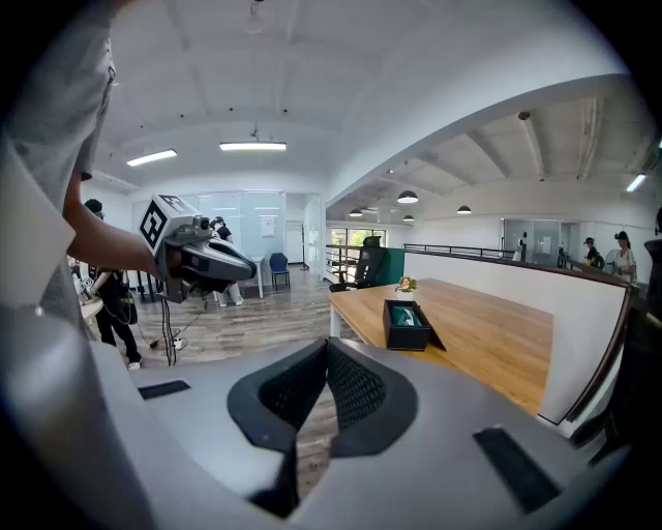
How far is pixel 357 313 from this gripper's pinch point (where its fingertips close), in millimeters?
641

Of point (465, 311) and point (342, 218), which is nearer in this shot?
point (465, 311)

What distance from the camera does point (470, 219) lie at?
14.995ft

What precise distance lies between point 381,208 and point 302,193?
150.22 inches

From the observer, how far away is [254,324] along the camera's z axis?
1953 mm

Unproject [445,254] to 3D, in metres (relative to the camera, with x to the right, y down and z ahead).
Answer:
(0.994, -0.073, 1.196)

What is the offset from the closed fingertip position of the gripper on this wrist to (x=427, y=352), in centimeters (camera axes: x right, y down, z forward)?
(30.9, 23.2, 30.1)

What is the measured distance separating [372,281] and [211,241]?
6.529 feet

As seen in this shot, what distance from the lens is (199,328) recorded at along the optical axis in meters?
1.66

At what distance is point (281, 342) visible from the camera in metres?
1.62

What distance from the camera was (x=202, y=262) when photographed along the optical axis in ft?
0.55

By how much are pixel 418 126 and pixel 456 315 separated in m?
1.83

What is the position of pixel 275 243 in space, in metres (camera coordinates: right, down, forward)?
(-1.447, -0.478, 3.840)

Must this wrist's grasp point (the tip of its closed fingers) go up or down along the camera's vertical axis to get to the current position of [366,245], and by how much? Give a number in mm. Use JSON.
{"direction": "up", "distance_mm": 306}

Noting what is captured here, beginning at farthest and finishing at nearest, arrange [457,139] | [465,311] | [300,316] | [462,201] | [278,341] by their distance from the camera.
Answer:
[462,201], [457,139], [300,316], [278,341], [465,311]

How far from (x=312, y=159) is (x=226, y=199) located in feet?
8.11

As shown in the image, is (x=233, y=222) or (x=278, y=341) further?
(x=233, y=222)

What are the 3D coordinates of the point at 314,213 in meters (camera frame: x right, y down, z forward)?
(-0.504, -1.423, 4.420)

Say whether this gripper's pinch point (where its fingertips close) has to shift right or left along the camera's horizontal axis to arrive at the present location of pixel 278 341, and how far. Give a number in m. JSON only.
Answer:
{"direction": "left", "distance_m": 0.606}

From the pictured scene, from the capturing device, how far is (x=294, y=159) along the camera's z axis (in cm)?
358.6

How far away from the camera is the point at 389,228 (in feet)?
21.39

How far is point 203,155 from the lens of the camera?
276.2 cm

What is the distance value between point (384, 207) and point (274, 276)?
531.3 centimetres

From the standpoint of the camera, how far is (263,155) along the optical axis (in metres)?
3.28

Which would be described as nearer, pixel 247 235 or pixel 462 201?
pixel 247 235

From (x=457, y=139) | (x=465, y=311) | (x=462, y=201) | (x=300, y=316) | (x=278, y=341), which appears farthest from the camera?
(x=462, y=201)

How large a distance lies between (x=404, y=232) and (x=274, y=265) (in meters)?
5.95
